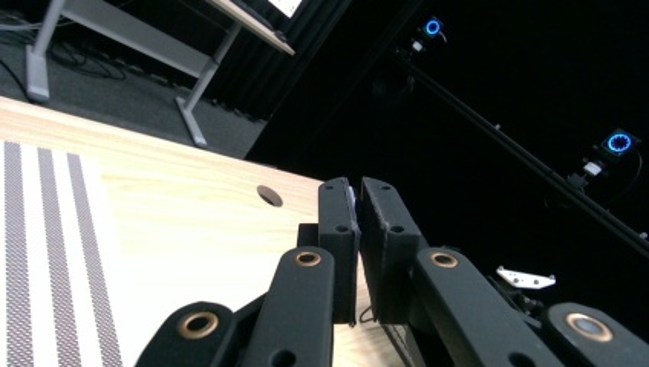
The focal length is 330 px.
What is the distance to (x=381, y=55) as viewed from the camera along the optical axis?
1594 mm

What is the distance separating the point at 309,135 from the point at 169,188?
139.4cm

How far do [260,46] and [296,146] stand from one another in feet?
3.336

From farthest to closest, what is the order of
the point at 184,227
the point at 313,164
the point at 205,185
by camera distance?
1. the point at 313,164
2. the point at 205,185
3. the point at 184,227

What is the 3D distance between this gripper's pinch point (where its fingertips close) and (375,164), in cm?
155.5

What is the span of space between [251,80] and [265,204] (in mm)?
2202

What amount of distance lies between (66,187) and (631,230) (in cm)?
134.2

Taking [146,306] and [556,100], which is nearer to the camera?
[146,306]

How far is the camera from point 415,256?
7.3 cm

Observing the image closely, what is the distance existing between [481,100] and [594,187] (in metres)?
0.510

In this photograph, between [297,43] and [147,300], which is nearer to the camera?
[147,300]

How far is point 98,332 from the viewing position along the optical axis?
0.226 metres

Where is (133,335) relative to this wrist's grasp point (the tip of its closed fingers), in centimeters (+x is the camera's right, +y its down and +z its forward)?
(-14.8, 10.3, 12.7)

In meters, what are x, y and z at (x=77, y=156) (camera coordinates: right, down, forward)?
(-0.251, -0.028, 0.334)

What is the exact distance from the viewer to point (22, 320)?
20.6 centimetres

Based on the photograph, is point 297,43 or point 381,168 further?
point 297,43

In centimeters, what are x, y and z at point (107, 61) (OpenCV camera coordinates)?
(-130.3, -73.5, 198.2)

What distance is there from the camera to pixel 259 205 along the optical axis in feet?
1.618

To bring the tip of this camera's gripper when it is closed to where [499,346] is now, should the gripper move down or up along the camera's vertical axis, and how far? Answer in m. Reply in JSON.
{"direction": "down", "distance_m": 0.016}

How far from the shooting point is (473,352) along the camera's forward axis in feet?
0.155

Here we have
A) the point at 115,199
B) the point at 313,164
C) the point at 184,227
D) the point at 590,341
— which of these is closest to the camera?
the point at 590,341

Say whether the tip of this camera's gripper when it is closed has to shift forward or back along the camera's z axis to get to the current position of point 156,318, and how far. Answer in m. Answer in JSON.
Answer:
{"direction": "forward", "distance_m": 0.148}

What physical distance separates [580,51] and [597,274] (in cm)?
76.4

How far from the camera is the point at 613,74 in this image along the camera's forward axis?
43.07 inches

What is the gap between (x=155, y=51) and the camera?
180.7cm

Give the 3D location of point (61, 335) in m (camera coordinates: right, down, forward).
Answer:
(-0.169, 0.098, 0.212)

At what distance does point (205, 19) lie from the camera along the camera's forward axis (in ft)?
6.421
